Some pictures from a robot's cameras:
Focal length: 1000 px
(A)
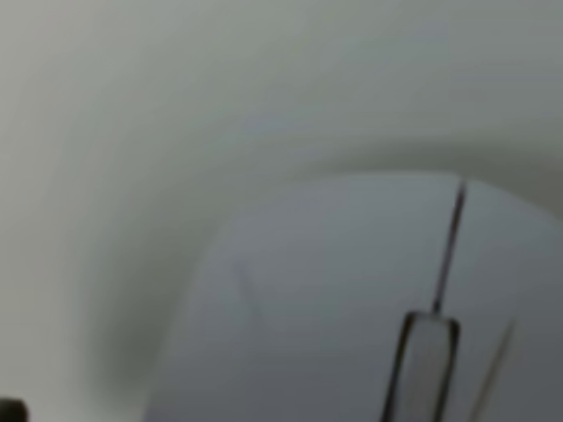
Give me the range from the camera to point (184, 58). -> 0.133 m
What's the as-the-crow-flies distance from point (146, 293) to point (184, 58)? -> 0.034 m
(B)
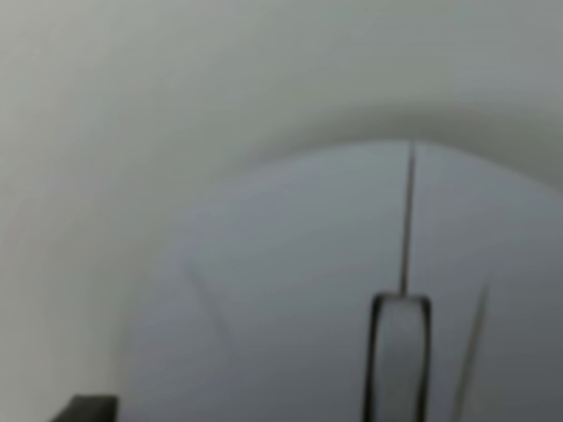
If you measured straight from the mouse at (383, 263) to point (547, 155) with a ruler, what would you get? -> 0.036 m
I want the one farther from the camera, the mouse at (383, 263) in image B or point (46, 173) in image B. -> Point (46, 173) in image B
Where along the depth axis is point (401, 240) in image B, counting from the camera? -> 0.101 m
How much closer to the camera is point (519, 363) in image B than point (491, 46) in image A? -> 0.029 m
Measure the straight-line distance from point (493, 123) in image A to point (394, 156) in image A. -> 0.014 m
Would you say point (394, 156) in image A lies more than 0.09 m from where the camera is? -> Yes
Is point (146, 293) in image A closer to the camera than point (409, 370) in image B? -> No
